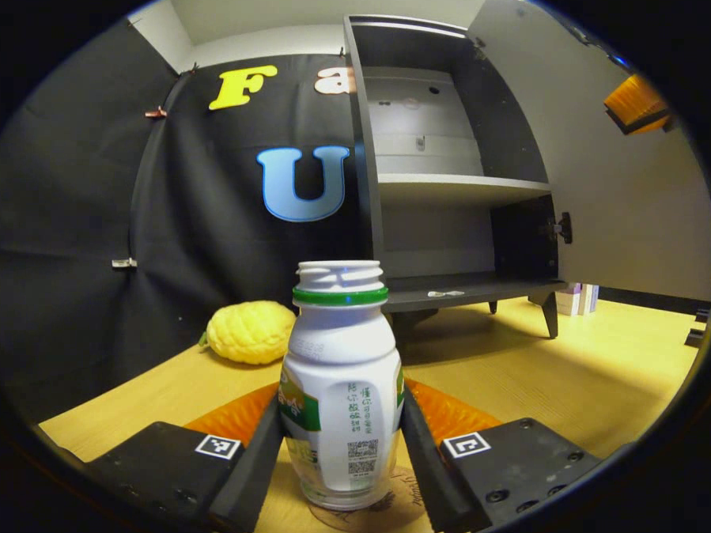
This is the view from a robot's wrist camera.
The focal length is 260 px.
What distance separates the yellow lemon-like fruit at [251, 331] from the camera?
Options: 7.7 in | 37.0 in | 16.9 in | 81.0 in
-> 16.9 in
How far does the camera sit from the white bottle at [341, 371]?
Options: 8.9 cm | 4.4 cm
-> 8.9 cm
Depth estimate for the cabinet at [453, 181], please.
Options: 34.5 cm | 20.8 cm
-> 34.5 cm
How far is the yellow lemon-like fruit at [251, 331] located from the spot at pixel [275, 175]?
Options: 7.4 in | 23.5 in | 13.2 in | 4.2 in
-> 23.5 in
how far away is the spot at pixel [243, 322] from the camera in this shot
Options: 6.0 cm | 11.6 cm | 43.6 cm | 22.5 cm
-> 43.6 cm
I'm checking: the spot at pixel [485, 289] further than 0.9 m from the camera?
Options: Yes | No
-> No
